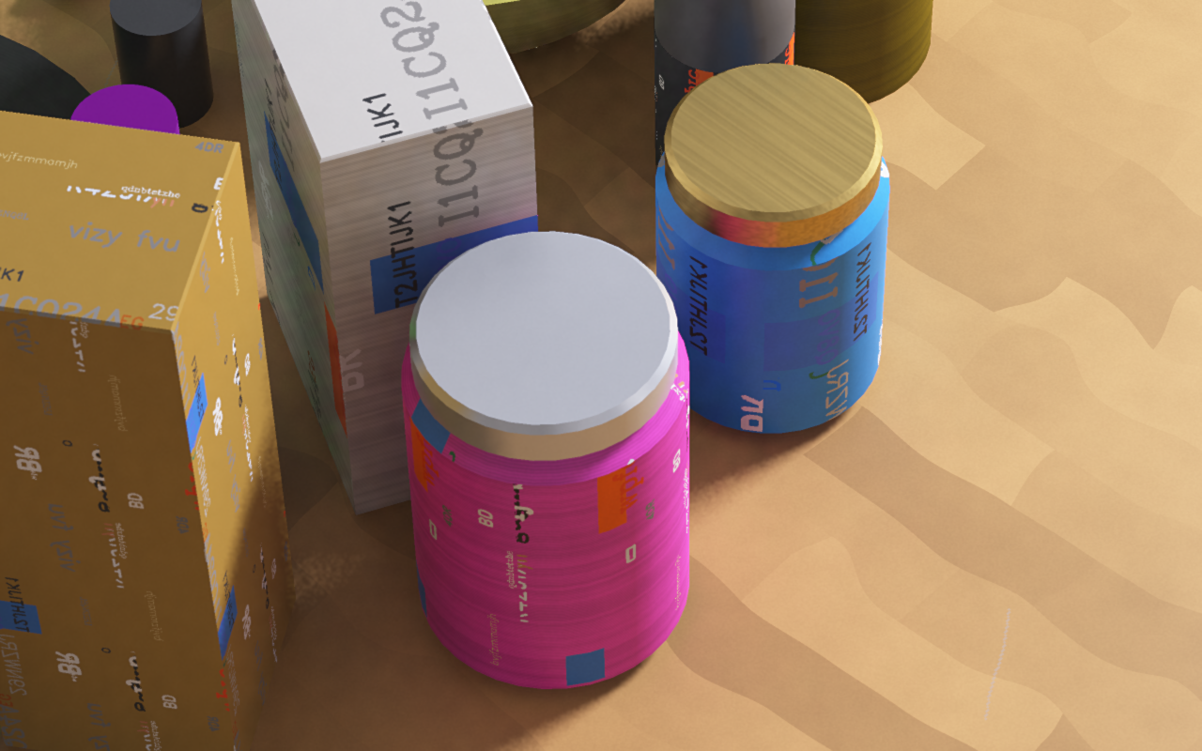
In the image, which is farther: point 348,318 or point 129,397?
point 348,318

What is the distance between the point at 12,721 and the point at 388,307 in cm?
16.1

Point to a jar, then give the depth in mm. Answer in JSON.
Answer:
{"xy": [774, 244], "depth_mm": 1176}

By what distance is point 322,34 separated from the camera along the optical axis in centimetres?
113.7

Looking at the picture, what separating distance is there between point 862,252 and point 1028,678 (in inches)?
5.28

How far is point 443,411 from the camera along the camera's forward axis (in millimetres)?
1104

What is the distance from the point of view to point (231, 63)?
1.35 meters

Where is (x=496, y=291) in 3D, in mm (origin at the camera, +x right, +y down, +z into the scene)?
(-29, -23, 1124)

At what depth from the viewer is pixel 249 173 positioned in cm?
131.9

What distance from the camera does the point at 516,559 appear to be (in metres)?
1.13

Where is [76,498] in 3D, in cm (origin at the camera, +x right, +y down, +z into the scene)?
(-13.9, 3.3, 107.4)

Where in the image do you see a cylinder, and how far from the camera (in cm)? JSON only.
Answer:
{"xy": [165, 52], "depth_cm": 130.5}

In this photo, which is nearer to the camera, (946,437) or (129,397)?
(129,397)

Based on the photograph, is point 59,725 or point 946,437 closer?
point 59,725

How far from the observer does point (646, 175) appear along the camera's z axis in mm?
1316

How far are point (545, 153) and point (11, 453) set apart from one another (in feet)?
1.00

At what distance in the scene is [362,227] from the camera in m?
1.13

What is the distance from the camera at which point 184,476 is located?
1057 mm

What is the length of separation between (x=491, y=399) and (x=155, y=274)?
0.379ft
